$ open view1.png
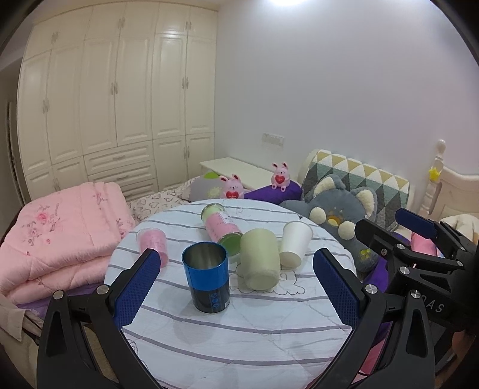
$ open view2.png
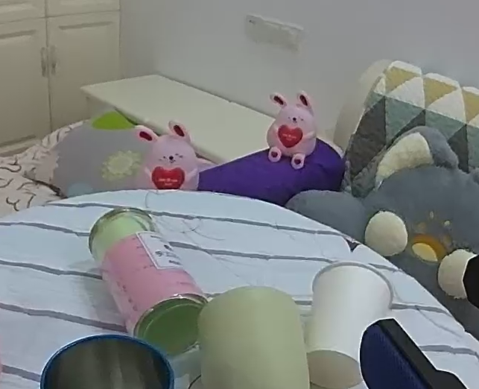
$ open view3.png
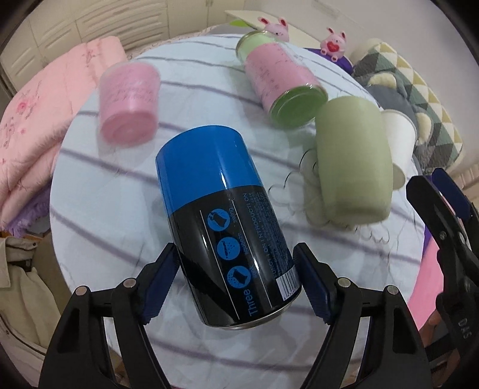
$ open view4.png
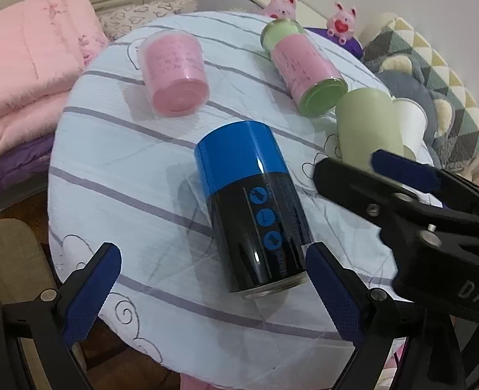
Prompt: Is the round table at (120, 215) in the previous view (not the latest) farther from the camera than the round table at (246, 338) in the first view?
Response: No

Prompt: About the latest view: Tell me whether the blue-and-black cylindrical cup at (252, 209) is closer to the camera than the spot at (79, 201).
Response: Yes

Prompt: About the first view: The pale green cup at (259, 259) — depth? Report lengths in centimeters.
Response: 31

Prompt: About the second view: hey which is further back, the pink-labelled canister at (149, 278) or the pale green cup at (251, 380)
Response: pink-labelled canister

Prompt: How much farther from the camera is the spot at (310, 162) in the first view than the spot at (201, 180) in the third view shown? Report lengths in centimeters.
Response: 102

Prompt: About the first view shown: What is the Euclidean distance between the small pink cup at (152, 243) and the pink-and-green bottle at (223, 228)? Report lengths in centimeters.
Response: 15

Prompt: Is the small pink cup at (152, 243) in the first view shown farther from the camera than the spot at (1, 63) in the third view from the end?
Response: No

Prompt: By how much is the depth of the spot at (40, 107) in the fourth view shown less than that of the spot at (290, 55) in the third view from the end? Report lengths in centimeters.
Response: 105

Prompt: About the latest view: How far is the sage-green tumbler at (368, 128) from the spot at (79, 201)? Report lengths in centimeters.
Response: 27

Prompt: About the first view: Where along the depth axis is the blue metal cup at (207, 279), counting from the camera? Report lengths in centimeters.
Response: 23

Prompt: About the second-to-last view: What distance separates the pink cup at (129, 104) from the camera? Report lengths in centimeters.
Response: 12

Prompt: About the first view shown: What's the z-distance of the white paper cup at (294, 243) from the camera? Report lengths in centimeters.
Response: 35

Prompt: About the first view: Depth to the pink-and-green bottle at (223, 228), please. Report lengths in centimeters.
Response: 39

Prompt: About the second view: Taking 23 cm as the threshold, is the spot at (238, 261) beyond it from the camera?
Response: Yes

